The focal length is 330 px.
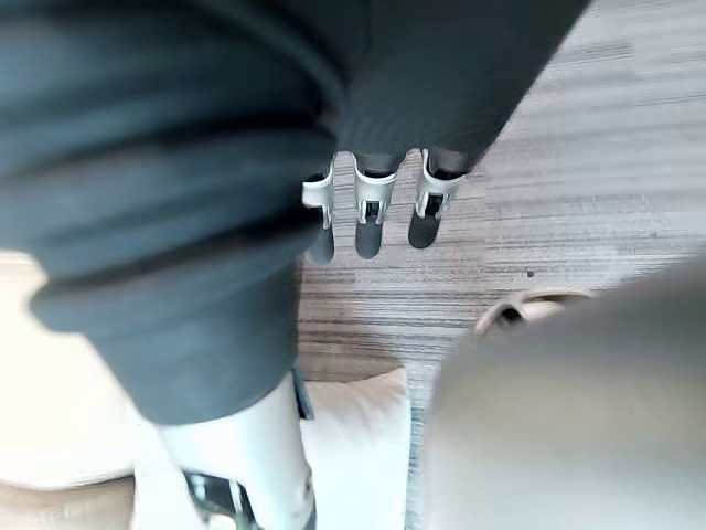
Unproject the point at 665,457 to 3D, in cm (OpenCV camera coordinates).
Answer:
(4.1, 2.3, 4.2)

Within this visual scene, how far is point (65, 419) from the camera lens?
0.311 m

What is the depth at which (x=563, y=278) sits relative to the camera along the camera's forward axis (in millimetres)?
519

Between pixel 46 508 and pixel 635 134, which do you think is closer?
pixel 46 508

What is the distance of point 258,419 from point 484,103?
0.257 feet

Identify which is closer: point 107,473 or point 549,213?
point 107,473

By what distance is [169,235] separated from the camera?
49 mm

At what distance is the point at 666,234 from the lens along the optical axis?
0.488m

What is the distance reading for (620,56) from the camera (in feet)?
1.858

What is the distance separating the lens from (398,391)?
53.1 centimetres

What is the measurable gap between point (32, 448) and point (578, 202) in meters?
0.756

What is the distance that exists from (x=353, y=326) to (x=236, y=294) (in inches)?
22.02

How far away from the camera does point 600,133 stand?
0.550 meters

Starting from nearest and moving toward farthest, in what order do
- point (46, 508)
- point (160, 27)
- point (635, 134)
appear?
point (160, 27)
point (46, 508)
point (635, 134)

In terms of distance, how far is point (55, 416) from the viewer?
1.011 ft

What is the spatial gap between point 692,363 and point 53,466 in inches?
17.21

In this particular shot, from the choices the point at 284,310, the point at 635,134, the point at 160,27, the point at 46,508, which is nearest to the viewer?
the point at 160,27

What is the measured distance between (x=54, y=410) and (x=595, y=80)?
886 mm

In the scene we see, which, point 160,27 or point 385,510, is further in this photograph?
point 385,510

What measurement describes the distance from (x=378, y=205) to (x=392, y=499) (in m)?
0.470

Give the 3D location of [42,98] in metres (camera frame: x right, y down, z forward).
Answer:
(-0.032, -0.019, 0.035)

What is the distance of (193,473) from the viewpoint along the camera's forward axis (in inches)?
2.62

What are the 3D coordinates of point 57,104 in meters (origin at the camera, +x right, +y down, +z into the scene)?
(-0.031, -0.019, 0.036)
